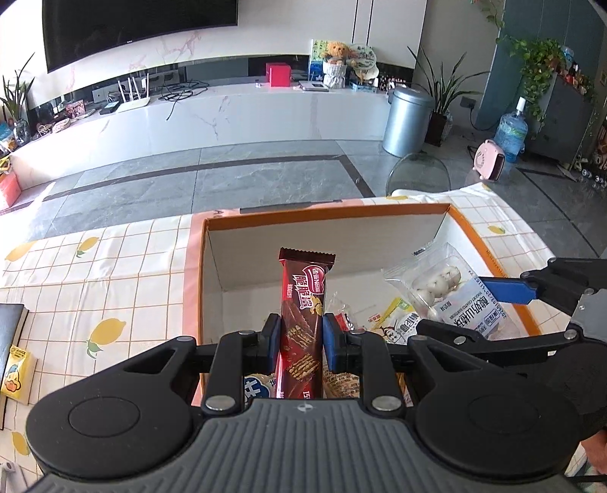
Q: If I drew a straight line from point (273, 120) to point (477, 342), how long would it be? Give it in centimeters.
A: Around 156.7cm.
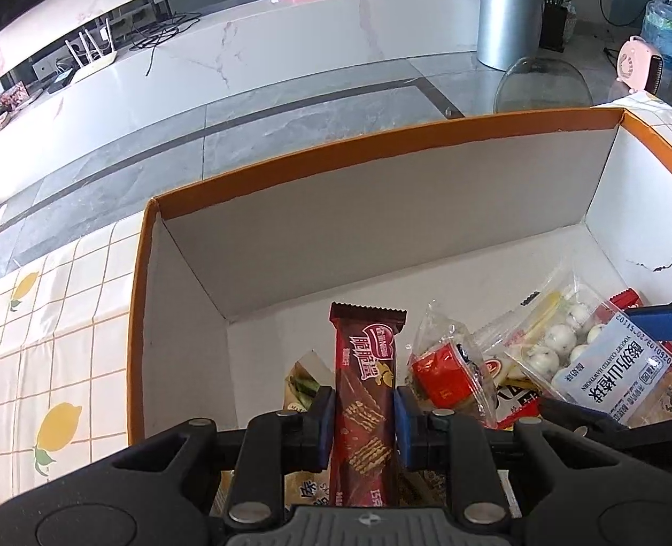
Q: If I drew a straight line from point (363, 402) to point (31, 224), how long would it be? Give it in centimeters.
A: Around 156.2cm.
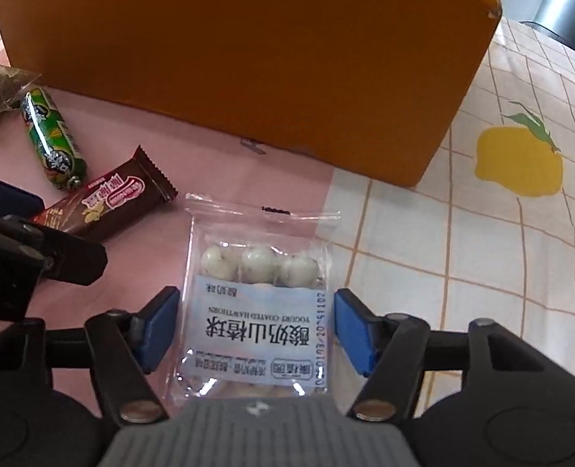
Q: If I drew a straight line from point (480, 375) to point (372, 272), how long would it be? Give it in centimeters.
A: Around 11.4cm.
